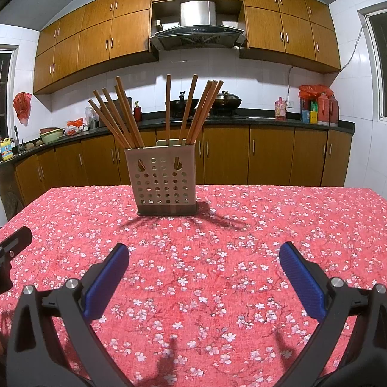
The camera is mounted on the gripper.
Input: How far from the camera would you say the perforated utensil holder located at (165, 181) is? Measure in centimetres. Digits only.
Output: 34.7
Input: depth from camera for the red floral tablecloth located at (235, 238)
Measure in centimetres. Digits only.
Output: 29.6
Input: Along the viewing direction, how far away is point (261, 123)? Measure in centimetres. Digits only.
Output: 132.6
